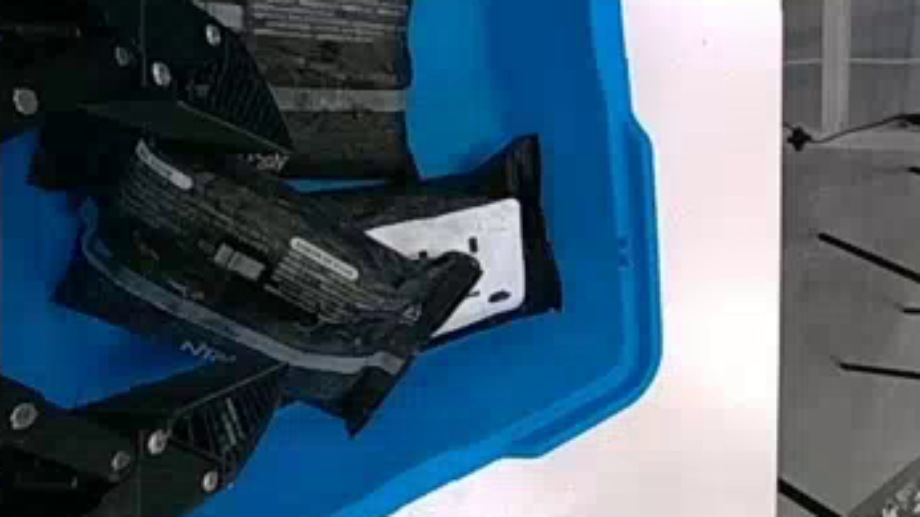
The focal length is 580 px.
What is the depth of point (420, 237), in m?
0.234
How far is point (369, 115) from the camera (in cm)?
21.9
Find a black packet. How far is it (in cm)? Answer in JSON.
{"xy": [221, 266], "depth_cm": 17.8}
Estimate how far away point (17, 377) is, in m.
0.194
